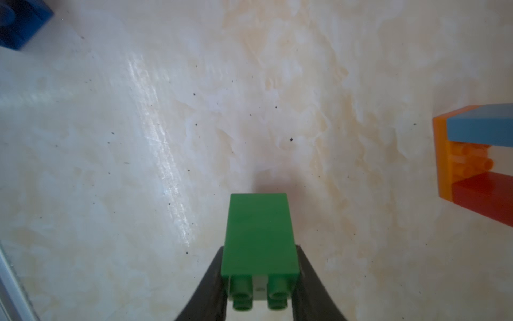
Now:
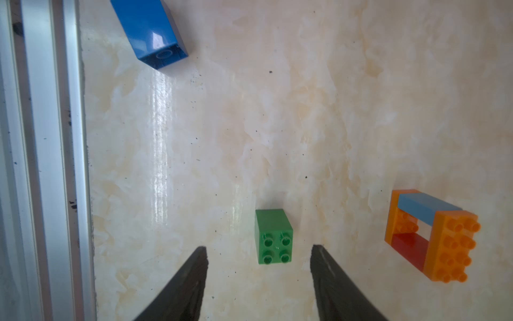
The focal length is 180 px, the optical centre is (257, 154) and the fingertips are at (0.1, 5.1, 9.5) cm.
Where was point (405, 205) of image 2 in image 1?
[462, 131]
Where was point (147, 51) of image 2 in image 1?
out of view
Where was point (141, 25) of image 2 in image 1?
out of view
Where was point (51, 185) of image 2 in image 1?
out of view
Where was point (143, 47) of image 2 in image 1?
out of view
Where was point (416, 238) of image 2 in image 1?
[494, 178]
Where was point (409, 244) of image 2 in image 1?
[483, 192]
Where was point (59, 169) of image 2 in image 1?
out of view
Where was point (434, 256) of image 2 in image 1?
out of view
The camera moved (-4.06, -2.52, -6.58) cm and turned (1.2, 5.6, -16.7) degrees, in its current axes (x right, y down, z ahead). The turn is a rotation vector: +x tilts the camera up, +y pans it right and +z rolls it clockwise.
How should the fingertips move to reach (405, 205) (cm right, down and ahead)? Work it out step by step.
Match in image 1: (462, 131)
Lens distortion: small
Corrected for the turn = (462, 131) rotated by (-1.2, -5.6, 16.7) degrees = (424, 189)
Shift in x = 424 - 405 = 19 px
Pixels from centre = 424 - 257 = 167 px
Depth = (focal length * move right - pixels from centre * move ahead) / shift = (180 * (-4.06) - 167 * (-6.58)) / 19 = (-730.8 - (-1098.86)) / 19 = 368.06 / 19 = 19.4 cm
Right of the camera ≈ 16.0 cm
Down from the camera ≈ 5.1 cm
From the fingertips = (right, down, depth) - fingertips = (16.0, 5.1, 19.4) - (0.1, 5.1, 9.5) = (15.9, 0.0, 9.9) cm
Between the fingers? no
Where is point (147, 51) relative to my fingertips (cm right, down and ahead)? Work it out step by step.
Match in image 1: out of view, so can't triangulate
Estimated depth ≈ 13.1 cm
Right of the camera ≈ -8.0 cm
Down from the camera ≈ -7.0 cm
From the fingertips = (right, down, depth) - fingertips = (-8.0, -7.0, 13.1) - (0.1, 5.1, 9.5) = (-8.1, -12.1, 3.6) cm
Between the fingers? no
